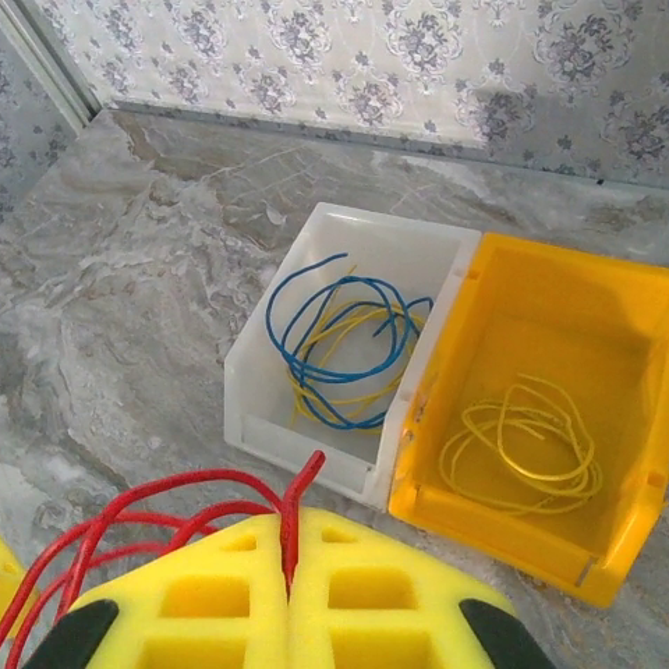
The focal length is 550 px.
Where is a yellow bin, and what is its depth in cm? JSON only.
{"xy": [591, 324], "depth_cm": 35.6}
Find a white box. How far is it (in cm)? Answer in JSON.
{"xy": [421, 257], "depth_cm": 37.4}
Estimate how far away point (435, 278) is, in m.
0.379
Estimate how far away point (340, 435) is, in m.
0.369
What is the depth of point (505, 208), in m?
0.449
